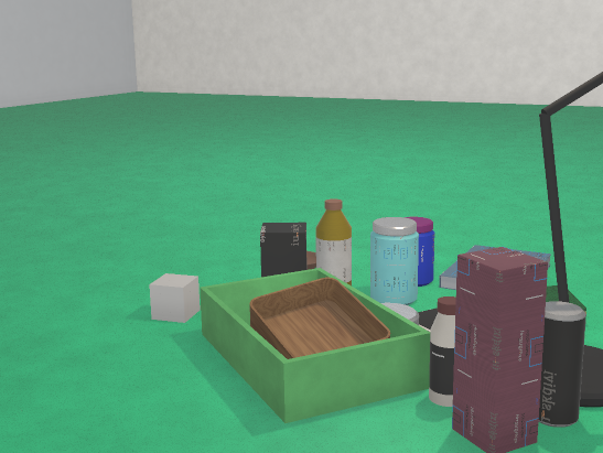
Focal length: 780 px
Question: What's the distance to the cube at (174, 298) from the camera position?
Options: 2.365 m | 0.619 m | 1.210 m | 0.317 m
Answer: 1.210 m

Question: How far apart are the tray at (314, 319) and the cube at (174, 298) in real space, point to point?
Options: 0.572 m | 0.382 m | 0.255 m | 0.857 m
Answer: 0.255 m

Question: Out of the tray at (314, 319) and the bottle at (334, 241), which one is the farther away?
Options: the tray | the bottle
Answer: the bottle

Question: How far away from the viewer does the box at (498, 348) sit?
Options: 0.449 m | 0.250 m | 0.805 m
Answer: 0.805 m

